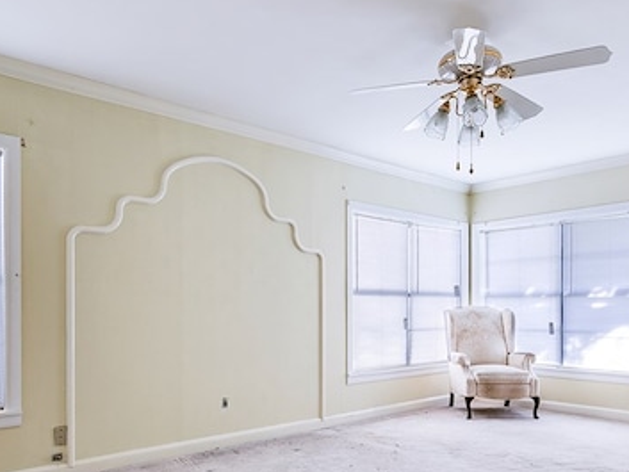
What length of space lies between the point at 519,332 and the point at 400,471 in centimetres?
322

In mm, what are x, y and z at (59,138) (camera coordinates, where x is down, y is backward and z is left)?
(-617, -3622, 1639)

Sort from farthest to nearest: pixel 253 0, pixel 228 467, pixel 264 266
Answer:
pixel 264 266
pixel 228 467
pixel 253 0

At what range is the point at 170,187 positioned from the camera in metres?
4.12

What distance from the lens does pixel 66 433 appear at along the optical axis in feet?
11.1

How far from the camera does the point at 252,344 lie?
4476 mm

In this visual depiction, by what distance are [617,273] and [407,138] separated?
8.35ft

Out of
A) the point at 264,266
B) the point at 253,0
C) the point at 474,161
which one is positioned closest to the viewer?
the point at 253,0

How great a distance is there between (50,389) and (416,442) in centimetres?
275

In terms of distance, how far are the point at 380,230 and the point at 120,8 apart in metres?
3.49

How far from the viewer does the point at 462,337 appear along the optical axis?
5.90 meters

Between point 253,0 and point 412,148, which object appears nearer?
point 253,0

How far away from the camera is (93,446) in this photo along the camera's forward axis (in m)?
3.49

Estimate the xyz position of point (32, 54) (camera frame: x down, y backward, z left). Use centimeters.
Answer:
(-106, -338, 167)

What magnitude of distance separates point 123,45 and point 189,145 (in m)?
1.10

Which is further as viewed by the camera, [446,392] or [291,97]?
[446,392]

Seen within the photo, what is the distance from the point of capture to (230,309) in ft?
14.4

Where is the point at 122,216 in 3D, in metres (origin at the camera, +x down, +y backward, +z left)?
(-0.12, -3.82, 1.32)

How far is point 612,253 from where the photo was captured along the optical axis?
5573 mm

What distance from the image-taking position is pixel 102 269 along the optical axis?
3.69 meters

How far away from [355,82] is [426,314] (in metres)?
3.18

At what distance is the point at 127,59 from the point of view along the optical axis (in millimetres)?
3465
